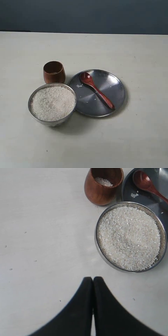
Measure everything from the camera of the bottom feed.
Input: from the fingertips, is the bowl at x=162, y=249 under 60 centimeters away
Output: yes
